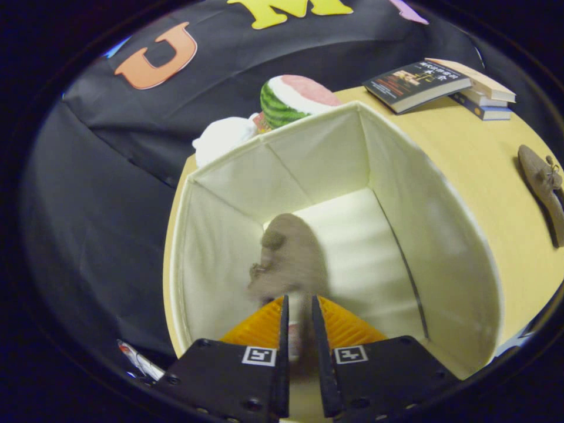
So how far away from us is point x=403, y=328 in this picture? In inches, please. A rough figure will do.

5

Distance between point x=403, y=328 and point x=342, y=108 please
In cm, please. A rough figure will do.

26

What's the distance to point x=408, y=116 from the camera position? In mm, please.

294

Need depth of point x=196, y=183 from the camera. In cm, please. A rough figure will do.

19

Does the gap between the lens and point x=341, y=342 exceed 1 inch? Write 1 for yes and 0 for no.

1

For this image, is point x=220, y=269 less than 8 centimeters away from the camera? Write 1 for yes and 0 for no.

0

